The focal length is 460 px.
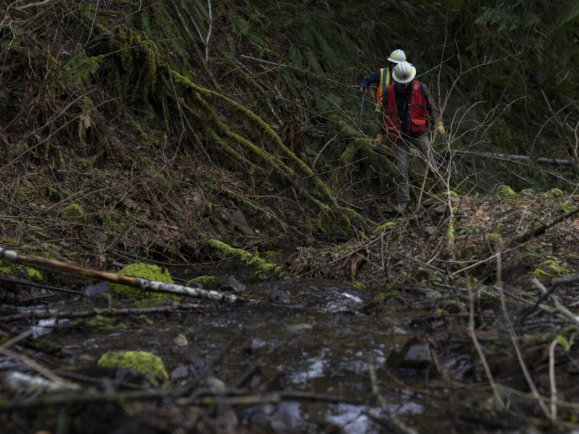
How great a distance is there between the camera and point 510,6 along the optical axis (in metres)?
7.42

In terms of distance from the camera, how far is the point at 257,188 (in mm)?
7081

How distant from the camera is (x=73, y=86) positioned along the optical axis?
617cm

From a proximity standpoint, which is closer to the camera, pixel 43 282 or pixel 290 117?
pixel 43 282

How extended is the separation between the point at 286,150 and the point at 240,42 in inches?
146

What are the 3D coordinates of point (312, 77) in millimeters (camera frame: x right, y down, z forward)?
(471, -2882, 9451)

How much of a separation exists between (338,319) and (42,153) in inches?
173

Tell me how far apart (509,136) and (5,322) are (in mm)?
9576

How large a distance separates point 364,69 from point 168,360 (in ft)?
29.8

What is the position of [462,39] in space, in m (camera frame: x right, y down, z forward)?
(3.81, -3.91, 10.11)

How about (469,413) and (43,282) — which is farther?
(43,282)

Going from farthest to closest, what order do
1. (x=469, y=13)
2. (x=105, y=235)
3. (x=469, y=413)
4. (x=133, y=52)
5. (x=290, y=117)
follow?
(x=469, y=13) > (x=290, y=117) > (x=133, y=52) > (x=105, y=235) > (x=469, y=413)

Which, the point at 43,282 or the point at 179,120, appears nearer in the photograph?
the point at 43,282

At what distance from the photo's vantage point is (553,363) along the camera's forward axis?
7.31ft

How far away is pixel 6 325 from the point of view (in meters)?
2.78

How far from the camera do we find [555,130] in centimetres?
1012

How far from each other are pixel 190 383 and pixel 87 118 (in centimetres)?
474

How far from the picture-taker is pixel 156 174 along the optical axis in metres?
6.17

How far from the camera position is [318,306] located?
3.89 m

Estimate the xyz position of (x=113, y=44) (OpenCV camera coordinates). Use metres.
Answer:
(-2.55, -2.50, 6.57)

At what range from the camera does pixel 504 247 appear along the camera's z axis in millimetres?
4520

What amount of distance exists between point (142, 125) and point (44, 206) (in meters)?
2.27

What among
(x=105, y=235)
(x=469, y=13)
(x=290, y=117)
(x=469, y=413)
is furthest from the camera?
(x=469, y=13)
